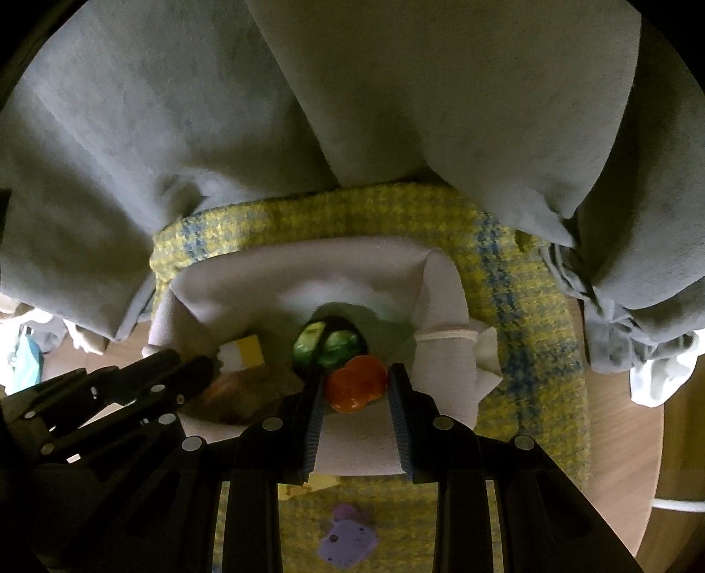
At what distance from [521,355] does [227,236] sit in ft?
1.127

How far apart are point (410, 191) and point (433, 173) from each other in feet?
0.102

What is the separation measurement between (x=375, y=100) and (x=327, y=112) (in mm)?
31

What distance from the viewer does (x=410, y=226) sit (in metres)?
0.274

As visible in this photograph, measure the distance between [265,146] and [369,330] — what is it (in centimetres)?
17.4

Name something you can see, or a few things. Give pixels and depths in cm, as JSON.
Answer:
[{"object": "yellow-and-blue woven basket", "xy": [520, 300], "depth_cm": 25.1}, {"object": "yellow-and-white cube", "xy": [245, 351], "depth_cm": 22.2}]

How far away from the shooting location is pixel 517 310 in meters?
0.248

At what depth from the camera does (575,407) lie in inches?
7.90

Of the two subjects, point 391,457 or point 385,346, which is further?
point 385,346

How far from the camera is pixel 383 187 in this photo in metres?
0.262

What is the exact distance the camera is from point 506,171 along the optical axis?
115 mm

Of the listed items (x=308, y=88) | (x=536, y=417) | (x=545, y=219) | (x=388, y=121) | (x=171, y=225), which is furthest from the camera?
(x=171, y=225)

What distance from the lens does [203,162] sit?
0.168 metres

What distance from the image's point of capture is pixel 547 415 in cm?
20.5

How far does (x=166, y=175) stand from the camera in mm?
161

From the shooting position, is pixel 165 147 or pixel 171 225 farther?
pixel 171 225

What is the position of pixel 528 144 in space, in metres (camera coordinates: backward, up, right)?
(-0.088, 0.070, 0.076)

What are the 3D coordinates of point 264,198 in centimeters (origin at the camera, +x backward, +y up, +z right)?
(-28.1, 11.7, -10.5)
